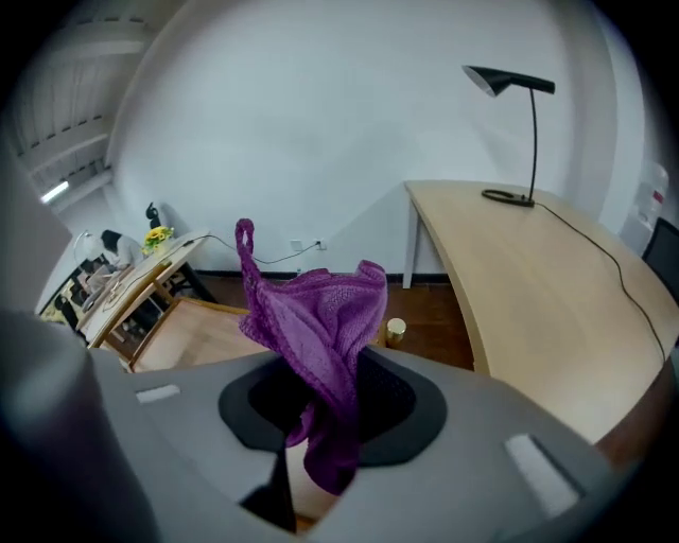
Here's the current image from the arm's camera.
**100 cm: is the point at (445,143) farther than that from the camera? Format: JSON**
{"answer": false}

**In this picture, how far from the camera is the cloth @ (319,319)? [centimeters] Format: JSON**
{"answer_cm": 9.2}

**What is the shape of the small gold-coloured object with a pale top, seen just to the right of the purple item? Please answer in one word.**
Cylindrical

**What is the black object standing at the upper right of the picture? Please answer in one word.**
Lamp

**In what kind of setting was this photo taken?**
The photo was taken in an indoor room with white walls and wooden tables.

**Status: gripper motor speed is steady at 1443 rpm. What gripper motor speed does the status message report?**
The reported gripper motor speed is 1443 rpm.

